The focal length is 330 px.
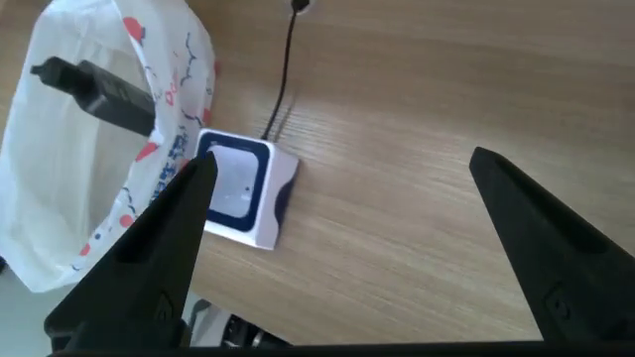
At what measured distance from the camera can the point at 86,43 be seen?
0.406m

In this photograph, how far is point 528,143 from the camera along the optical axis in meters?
0.304

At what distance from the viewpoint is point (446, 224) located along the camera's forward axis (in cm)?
30.8

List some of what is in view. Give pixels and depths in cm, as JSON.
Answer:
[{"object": "scanner", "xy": [243, 188], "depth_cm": 31.4}]

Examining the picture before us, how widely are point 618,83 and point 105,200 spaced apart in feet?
1.894

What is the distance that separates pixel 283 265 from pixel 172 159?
0.583 feet

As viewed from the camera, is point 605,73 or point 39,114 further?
point 39,114

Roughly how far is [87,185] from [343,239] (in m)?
0.358

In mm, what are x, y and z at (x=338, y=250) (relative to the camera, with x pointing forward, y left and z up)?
(330, -23, -75)

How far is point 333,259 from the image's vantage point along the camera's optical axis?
32.9cm

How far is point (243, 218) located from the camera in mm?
312

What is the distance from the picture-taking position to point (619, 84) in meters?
0.294

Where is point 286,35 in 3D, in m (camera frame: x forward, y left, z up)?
(0.408, 0.038, 0.177)

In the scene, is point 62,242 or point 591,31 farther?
point 62,242

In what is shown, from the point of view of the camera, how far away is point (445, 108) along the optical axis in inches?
13.01

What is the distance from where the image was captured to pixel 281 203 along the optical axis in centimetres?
34.4

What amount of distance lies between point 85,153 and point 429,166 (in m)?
0.445
